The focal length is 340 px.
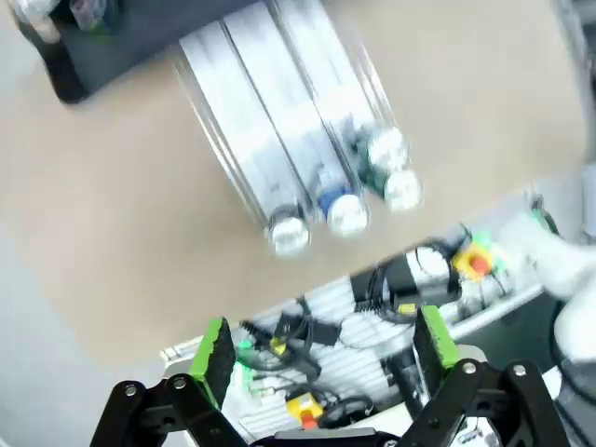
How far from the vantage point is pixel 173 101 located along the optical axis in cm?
45.8

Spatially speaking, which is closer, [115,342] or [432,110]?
[432,110]

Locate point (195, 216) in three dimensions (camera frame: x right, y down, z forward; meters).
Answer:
(-0.162, -0.018, 0.519)

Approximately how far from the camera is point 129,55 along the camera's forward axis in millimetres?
421

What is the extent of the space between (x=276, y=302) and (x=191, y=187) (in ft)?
0.798

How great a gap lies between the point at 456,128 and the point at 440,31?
0.165 metres

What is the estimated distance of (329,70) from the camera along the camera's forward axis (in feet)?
1.497

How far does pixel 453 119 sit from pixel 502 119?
10.6cm

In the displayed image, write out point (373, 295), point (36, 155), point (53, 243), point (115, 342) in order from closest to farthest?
1. point (36, 155)
2. point (53, 243)
3. point (115, 342)
4. point (373, 295)

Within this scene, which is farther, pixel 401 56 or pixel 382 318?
pixel 382 318

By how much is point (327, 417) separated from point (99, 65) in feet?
3.202

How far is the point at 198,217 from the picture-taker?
0.520m

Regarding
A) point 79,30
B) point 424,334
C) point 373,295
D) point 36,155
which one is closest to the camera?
point 424,334

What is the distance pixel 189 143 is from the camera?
0.481m

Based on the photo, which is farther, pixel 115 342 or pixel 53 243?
pixel 115 342

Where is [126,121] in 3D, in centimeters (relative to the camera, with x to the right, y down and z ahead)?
(-26.5, -16.4, 46.0)

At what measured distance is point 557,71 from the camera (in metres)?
0.470

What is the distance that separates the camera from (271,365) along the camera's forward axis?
0.769 m

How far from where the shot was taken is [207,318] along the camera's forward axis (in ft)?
1.917

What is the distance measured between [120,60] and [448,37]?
0.518 metres

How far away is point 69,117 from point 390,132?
493mm

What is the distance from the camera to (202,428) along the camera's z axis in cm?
7.8

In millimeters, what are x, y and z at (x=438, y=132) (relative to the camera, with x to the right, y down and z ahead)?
(228, -154, 501)
